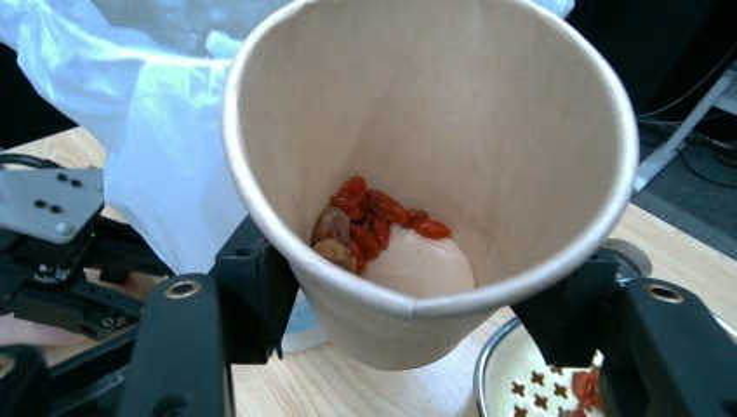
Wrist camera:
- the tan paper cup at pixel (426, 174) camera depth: 130 millimetres
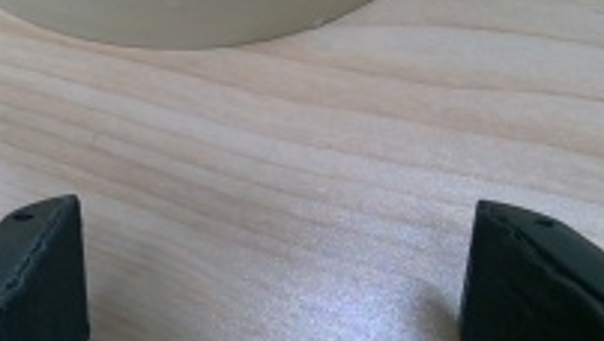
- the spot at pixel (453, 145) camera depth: 130 millimetres
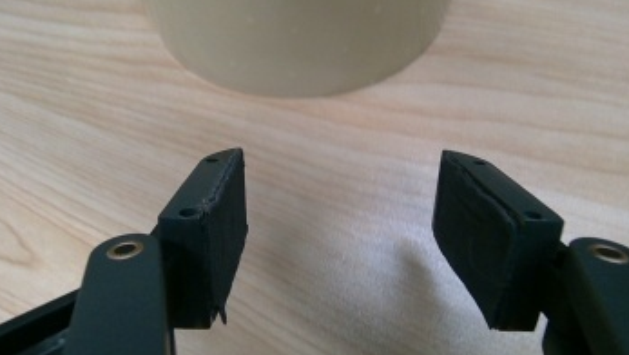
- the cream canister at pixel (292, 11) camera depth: 116 millimetres
